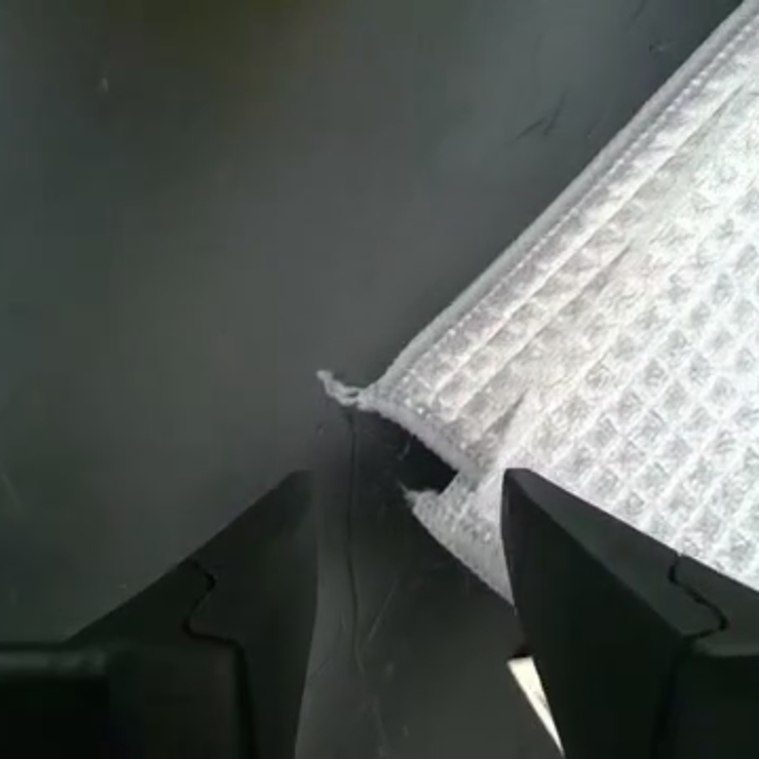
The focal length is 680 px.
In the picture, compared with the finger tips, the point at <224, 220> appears higher.
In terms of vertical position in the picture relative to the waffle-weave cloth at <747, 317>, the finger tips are further down.
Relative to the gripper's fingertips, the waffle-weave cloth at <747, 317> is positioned 68 mm right, 22 mm up and 35 mm forward.
